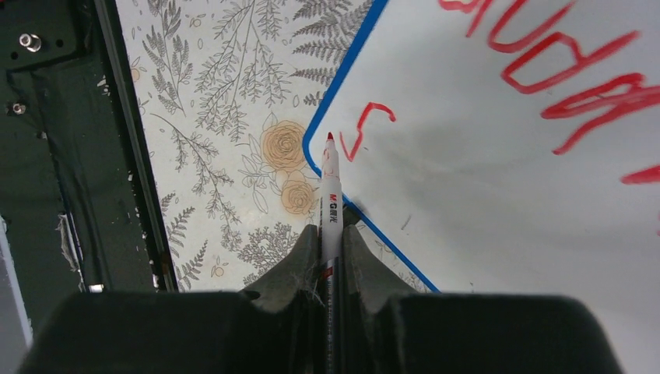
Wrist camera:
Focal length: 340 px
Query: Find the depth of pixel (x=621, y=29). Tell me briefly.
Result: Pixel (x=621, y=29) sits 4.0 inches from the camera.
Query: Report the depth value at pixel (x=431, y=229). Tell me briefly.
Result: Looking through the camera, pixel (x=431, y=229) is about 8.0 inches away.
Query: Which is closer to where the photo was taken from, pixel (x=525, y=17) or pixel (x=47, y=312)? Tell me briefly.
Result: Of pixel (x=525, y=17) and pixel (x=47, y=312), the one in front from the camera's view is pixel (x=525, y=17).
Query: From this vantage point, how far off is pixel (x=236, y=223)? Tell me briefly.
Result: Pixel (x=236, y=223) appears at a camera distance of 10.8 inches.
Query: What is the distance between the camera and pixel (x=43, y=116)? Tell me briefly.
Result: Pixel (x=43, y=116) lies at roughly 10.9 inches from the camera.
Query: How much distance separates the camera from pixel (x=27, y=203)? Tell me briefly.
Result: Measured from the camera, pixel (x=27, y=203) is 11.1 inches away.
Query: Distance between pixel (x=43, y=116) and pixel (x=27, y=203) please
Tell me briefly.
Result: A string stretched from pixel (x=43, y=116) to pixel (x=27, y=203) would measure 3.0 inches.
Query: How much distance lies between pixel (x=431, y=229) and pixel (x=47, y=312), point to point? Tell me briefly.
Result: The segment joining pixel (x=431, y=229) and pixel (x=47, y=312) has a length of 12.9 inches.
